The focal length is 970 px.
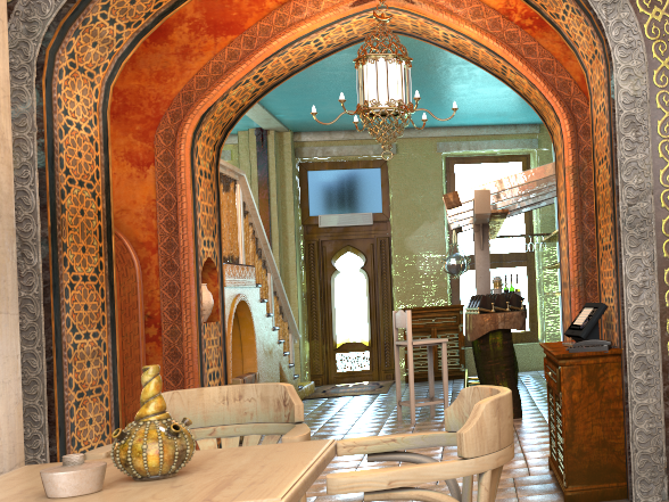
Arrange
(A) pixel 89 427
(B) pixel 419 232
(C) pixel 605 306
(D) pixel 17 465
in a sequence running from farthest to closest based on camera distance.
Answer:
(B) pixel 419 232
(A) pixel 89 427
(C) pixel 605 306
(D) pixel 17 465

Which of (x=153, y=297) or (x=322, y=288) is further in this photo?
(x=322, y=288)

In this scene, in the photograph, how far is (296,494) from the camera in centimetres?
278

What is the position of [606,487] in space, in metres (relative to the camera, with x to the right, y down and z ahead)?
(1.83, 1.62, 6.39)

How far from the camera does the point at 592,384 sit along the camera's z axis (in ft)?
21.1

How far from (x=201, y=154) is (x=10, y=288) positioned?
579cm

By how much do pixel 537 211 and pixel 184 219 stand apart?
29.0 ft

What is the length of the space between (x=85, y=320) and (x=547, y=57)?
194 inches

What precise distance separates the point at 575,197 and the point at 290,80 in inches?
211

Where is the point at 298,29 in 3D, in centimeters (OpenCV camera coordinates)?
(-34, -213, 989)

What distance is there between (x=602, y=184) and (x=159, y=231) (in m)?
4.63

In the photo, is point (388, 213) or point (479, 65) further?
point (388, 213)

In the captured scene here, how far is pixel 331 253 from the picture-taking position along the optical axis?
18.0 metres

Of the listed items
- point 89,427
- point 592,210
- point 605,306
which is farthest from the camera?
point 592,210

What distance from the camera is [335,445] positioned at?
11.7 ft

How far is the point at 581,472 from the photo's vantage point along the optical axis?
6.42 metres

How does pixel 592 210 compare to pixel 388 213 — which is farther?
pixel 388 213

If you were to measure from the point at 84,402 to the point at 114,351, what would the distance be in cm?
66

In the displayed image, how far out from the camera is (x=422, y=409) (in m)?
12.9

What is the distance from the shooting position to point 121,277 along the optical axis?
10.1 metres

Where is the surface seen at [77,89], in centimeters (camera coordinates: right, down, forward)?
(-166, -109, 744)

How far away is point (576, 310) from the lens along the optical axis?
9.43 meters

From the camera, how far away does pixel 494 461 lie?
2943 mm
